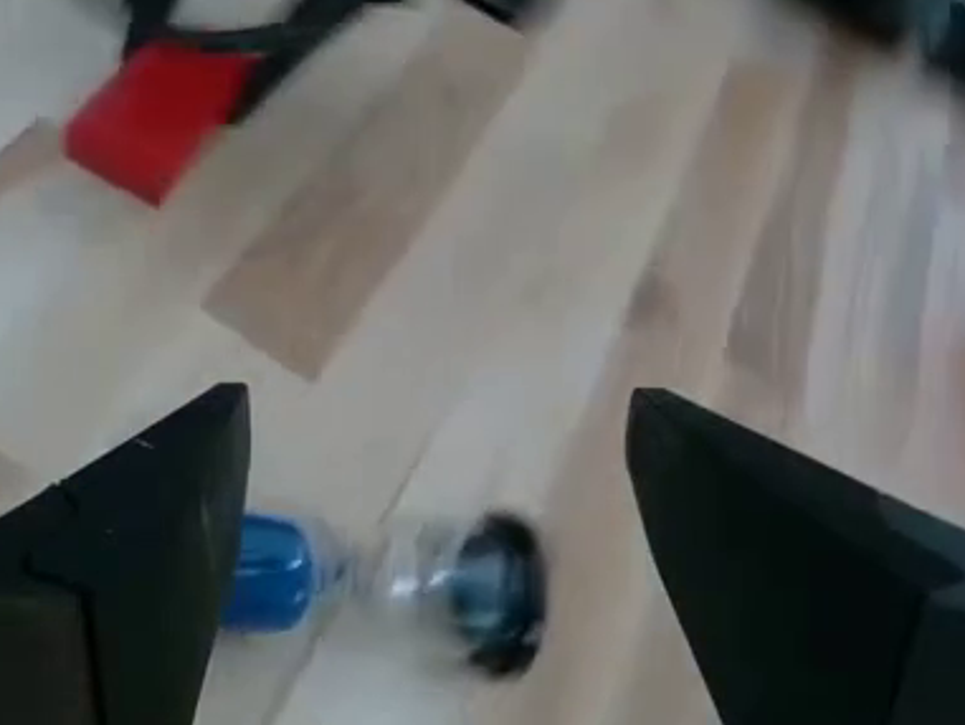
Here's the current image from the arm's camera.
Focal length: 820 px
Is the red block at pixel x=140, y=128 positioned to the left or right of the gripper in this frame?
Left.
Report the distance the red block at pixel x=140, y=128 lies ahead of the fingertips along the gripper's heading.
15.3 centimetres.
